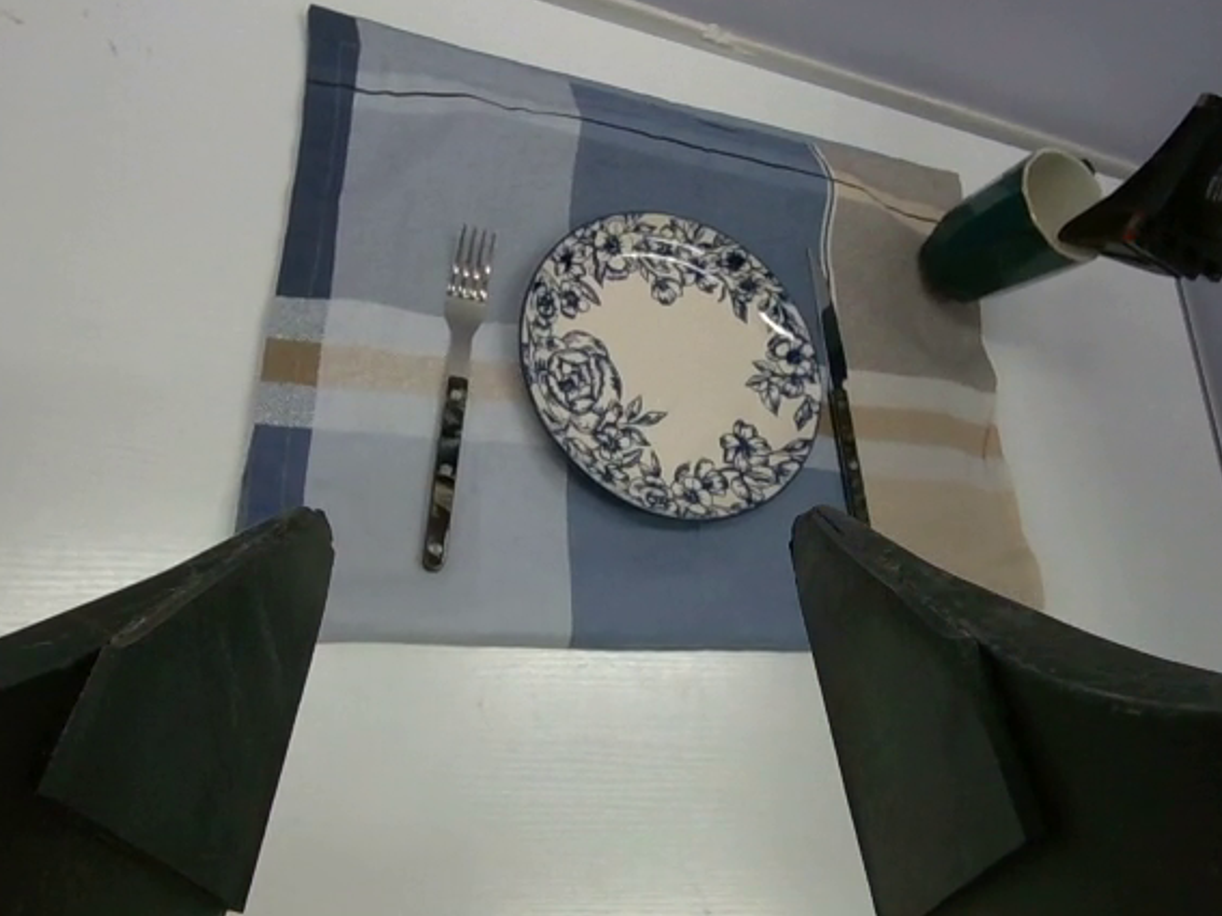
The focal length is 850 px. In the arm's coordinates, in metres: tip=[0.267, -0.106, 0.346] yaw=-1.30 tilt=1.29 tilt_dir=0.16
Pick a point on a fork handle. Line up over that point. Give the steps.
Fork handle: at (455, 386)
Going straight down, the gripper lands at: (355, 686)
Error right in the image ≈ 0.040 m
Error up in the image ≈ 0.170 m
Image right, in the arm's axes = (cos(yaw), sin(yaw)) = (cos(-1.30), sin(-1.30)) = (0.267, -0.964)
Image up, in the arm's axes = (-sin(yaw), cos(yaw)) = (0.964, 0.267)
Move = error right × image right + error up × image up = 0.040 × (0.267, -0.964) + 0.170 × (0.964, 0.267) = (0.175, 0.007) m
Goal = tip + move = (0.267, -0.106) + (0.175, 0.007) = (0.442, -0.099) m
Length of the move = √(0.175² + 0.007²) = 0.175 m
Lined up before moving (within 0.02 m)? 0.175 ≥ 0.02, so no
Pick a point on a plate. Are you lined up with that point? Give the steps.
Plate: at (667, 345)
Going straight down, the gripper lands at: (355, 686)
Error right in the image ≈ 0.178 m
Error up in the image ≈ 0.222 m
Image right, in the arm's axes = (cos(yaw), sin(yaw)) = (cos(-1.30), sin(-1.30)) = (0.267, -0.964)
Image up, in the arm's axes = (-sin(yaw), cos(yaw)) = (0.964, 0.267)
Move = error right × image right + error up × image up = 0.178 × (0.267, -0.964) + 0.222 × (0.964, 0.267) = (0.262, -0.112) m
Goal = tip + move = (0.267, -0.106) + (0.262, -0.112) = (0.529, -0.218) m
Length of the move = √(0.262² + (-0.112)²) = 0.285 m
Lined up (within 0.02 m)? 0.285 ≥ 0.02, so no
